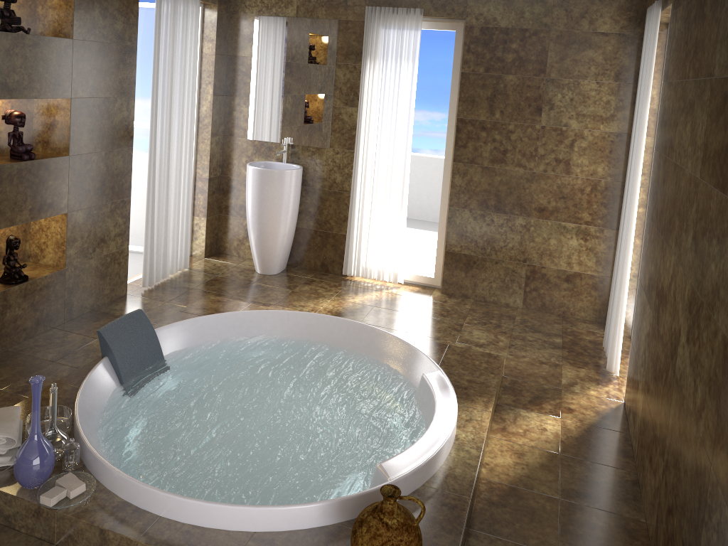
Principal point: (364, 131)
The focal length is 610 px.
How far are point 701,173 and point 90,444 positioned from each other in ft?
8.16

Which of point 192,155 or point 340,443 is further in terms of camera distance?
point 192,155

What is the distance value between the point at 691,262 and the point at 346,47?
11.1ft

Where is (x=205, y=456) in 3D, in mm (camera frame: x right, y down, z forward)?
(-658, 1344, 2546)

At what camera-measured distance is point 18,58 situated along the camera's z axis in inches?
133

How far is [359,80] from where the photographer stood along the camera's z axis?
16.6 feet

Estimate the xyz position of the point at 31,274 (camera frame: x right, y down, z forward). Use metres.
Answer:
(-2.01, 0.86, 3.71)

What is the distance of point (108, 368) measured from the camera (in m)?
3.03

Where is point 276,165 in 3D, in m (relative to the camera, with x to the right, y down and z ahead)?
(-0.75, 0.29, 5.27)

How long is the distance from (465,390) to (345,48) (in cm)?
285

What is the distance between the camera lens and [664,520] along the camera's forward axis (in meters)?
2.17

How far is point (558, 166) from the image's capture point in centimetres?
460

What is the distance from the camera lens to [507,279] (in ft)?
15.7

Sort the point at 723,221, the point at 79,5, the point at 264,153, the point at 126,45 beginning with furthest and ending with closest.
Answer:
the point at 264,153 → the point at 126,45 → the point at 79,5 → the point at 723,221

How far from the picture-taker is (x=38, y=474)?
220 centimetres

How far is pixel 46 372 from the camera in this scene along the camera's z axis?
328cm

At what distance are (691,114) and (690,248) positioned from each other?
55 cm

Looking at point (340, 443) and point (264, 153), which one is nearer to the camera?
point (340, 443)

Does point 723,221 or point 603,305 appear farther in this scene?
point 603,305

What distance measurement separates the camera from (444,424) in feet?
8.85

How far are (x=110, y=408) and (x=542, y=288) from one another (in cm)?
315

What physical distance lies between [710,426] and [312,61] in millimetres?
3971

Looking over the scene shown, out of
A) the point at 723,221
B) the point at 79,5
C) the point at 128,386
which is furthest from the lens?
the point at 79,5
